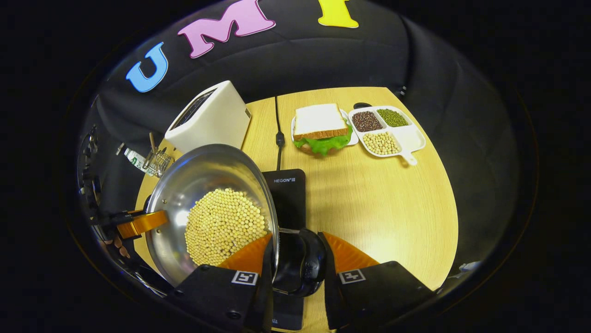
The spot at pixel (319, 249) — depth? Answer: Close to 97 millimeters.
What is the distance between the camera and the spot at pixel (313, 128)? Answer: About 275 millimeters from the camera.
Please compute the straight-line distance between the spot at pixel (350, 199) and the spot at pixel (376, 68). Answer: About 675 millimeters apart.
